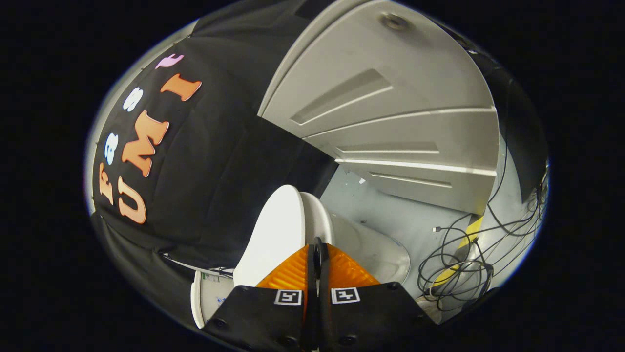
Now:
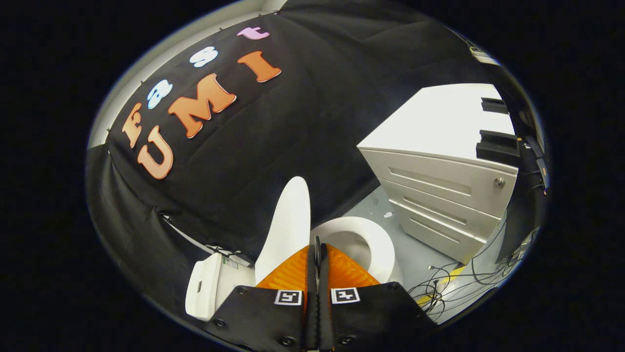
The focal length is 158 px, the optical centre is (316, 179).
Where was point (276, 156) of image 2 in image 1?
[225, 161]
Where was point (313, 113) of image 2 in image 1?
[241, 108]
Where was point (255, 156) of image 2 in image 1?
[206, 169]
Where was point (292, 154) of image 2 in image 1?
[238, 154]
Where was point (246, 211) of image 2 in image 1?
[225, 224]
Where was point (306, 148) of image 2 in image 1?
[249, 143]
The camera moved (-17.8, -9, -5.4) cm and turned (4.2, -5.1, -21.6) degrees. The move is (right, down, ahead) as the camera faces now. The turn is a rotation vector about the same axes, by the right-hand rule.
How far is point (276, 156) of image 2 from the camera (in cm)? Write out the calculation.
Match in image 1: (225, 161)
Lens distortion: too large to triangulate
Depth ≈ 102.4 cm
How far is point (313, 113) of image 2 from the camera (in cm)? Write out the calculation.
Match in image 1: (241, 108)
Lens distortion: too large to triangulate
Depth ≈ 97.9 cm
